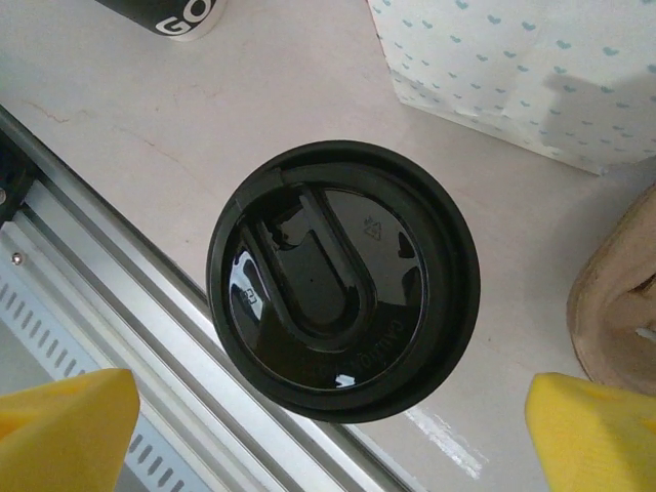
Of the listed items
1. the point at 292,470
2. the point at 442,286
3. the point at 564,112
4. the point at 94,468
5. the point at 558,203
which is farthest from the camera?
the point at 292,470

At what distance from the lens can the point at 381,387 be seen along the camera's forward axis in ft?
0.361

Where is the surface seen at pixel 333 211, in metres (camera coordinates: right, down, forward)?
(0.002, -0.010, 0.112)

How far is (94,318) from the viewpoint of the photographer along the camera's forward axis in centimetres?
29.4

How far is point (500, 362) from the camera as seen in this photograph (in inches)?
8.39

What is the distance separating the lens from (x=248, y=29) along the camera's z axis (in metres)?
0.253

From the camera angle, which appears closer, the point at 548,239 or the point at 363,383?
the point at 363,383

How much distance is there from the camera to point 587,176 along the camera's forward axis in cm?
20.0

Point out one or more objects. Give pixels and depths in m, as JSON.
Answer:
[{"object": "desk", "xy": [155, 123], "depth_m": 0.274}, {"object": "takeout coffee", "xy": [342, 279], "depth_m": 0.112}]

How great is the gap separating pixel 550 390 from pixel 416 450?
0.166m

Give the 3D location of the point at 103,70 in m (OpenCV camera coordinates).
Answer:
(-0.160, -0.126, 0.286)

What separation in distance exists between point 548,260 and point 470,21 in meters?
0.140

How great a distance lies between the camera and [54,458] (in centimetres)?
6.8

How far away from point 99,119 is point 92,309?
5.44 inches

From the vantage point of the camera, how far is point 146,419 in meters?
0.282

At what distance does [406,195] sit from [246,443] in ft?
0.719

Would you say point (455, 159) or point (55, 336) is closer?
point (455, 159)

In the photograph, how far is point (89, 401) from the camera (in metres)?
0.077
